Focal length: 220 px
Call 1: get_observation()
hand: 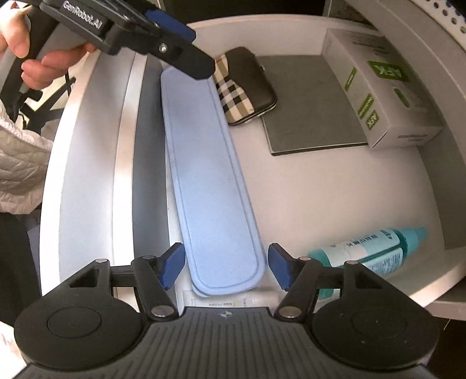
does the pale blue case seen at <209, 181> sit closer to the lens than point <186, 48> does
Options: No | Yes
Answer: No
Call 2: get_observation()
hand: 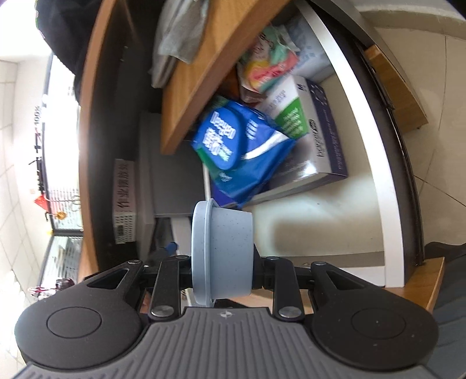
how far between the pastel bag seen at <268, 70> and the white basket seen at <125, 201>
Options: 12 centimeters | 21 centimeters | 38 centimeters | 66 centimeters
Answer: 66 centimeters
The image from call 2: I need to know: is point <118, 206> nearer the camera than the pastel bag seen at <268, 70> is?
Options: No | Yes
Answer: No
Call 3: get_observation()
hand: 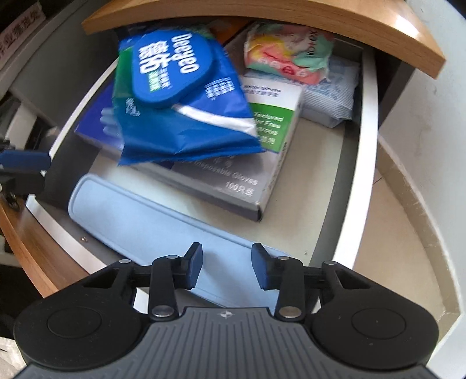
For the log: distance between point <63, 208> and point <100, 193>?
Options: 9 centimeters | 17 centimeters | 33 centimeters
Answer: 9 centimeters
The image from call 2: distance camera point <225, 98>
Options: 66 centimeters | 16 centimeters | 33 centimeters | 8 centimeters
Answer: 33 centimeters
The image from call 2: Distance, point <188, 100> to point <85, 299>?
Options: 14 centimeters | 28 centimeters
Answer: 28 centimeters
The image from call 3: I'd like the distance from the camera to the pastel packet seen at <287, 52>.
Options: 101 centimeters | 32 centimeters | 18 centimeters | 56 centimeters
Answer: 18 centimeters
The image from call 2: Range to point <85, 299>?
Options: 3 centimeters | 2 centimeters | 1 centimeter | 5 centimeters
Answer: 5 centimeters
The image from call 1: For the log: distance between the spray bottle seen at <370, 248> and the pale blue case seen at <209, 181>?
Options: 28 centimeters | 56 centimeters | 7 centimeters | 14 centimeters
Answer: 14 centimeters
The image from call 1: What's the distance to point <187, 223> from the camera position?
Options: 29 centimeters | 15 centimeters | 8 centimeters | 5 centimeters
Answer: 15 centimeters
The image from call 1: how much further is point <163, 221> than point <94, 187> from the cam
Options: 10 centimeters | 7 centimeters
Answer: 7 centimeters
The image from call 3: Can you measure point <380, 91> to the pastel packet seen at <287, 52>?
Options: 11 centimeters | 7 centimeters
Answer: 11 centimeters
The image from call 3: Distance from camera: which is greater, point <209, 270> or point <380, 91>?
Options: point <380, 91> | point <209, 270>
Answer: point <380, 91>
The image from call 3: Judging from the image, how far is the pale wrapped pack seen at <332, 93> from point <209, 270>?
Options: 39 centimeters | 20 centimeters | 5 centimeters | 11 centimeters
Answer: 20 centimeters
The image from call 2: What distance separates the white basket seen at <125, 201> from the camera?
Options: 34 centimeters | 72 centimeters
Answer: 72 centimeters
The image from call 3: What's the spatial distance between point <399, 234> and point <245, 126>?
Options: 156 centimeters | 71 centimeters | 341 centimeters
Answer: 71 centimeters
